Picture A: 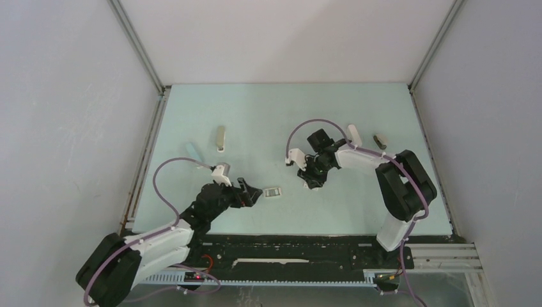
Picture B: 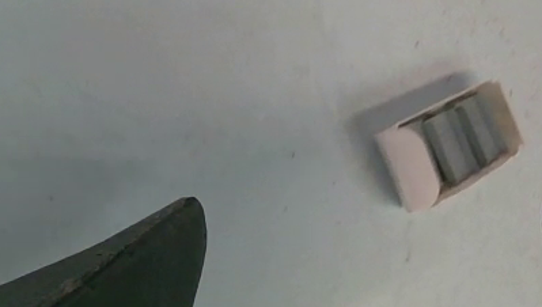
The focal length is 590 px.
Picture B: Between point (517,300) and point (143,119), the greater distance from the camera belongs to point (517,300).
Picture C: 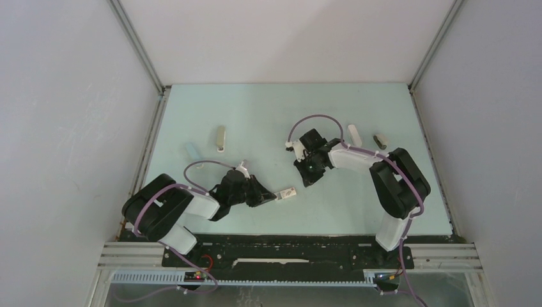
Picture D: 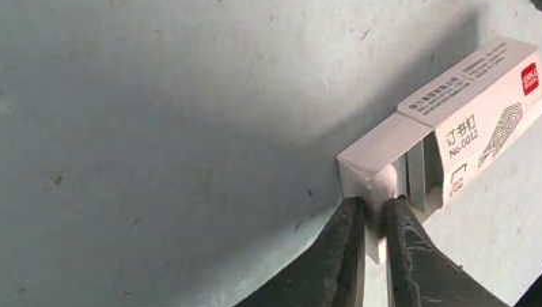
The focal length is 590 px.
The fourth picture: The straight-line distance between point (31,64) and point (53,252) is 30 mm.
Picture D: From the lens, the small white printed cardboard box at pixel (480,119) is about 158 mm away.
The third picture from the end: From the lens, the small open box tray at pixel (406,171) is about 197 mm away.
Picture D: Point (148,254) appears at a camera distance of 114 mm.
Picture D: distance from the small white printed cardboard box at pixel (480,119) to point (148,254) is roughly 97 mm
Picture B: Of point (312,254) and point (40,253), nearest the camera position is point (40,253).
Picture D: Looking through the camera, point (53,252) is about 100 mm away.
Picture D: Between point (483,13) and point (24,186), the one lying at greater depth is point (483,13).
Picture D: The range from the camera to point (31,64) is 89 mm.
